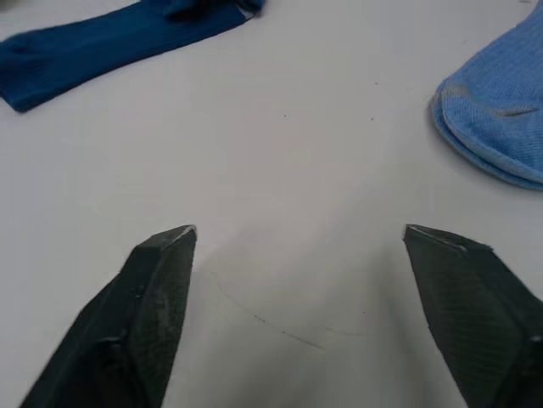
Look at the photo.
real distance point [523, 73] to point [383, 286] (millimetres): 137
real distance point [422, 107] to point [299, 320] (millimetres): 122
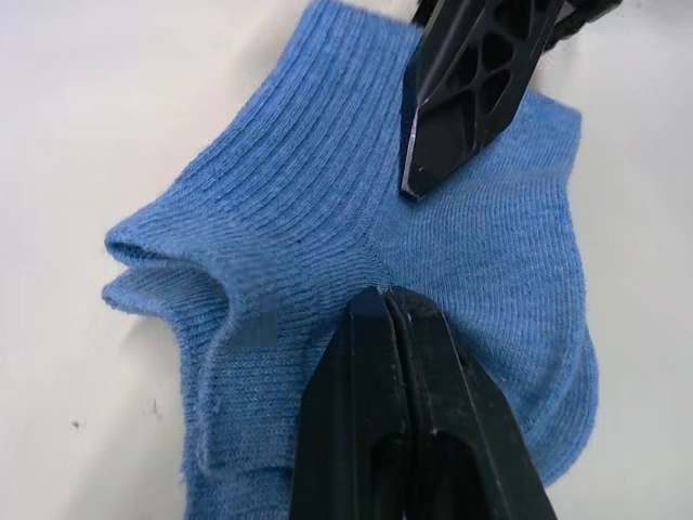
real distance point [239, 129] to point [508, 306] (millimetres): 73
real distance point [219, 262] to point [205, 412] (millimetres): 26
